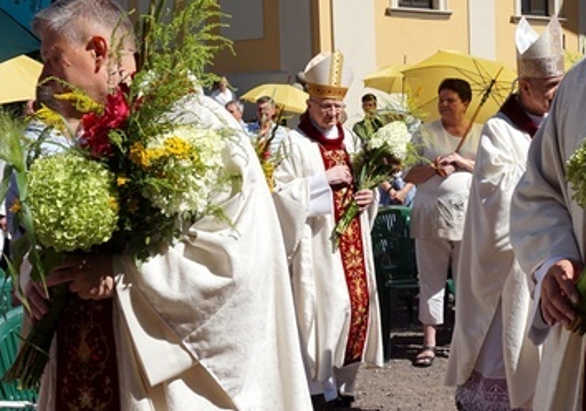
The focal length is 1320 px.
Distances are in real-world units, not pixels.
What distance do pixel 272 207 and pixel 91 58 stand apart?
0.66 metres

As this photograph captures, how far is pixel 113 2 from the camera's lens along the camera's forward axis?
3683 millimetres

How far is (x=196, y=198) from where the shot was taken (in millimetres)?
3336

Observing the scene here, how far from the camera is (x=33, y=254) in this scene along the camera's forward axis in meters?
3.32

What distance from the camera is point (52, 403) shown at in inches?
144

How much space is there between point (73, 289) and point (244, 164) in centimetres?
58

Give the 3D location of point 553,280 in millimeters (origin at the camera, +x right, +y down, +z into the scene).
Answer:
(671, 194, 3383)

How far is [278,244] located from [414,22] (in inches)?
792

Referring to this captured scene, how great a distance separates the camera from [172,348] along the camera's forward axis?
351cm

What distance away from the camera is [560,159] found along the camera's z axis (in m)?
3.69

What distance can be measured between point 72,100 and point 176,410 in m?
0.89

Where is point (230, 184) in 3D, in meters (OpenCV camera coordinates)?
(-0.17, -0.06, 3.59)

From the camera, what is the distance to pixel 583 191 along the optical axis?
3099mm

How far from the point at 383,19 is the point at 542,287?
19999 millimetres

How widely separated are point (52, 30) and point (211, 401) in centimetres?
110

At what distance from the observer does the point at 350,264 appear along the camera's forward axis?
862 cm

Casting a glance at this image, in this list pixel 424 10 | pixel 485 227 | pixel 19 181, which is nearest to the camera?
pixel 19 181

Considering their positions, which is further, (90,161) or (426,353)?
(426,353)

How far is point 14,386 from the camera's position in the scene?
5.07 meters

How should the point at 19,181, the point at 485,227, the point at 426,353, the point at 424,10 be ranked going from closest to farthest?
the point at 19,181
the point at 485,227
the point at 426,353
the point at 424,10

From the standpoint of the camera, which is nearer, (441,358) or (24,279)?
(24,279)

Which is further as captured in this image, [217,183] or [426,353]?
[426,353]

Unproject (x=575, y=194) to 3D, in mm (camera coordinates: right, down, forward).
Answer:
(680, -26, 3175)
